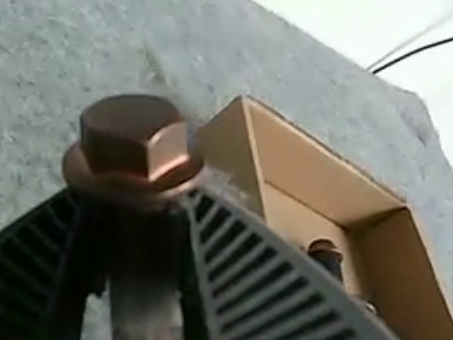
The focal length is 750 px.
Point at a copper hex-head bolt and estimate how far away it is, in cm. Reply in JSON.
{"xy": [133, 155], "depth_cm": 10.2}
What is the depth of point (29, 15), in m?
0.365
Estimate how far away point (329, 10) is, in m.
0.654
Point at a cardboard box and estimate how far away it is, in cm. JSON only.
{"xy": [311, 194], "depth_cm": 44.0}
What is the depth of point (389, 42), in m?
0.712
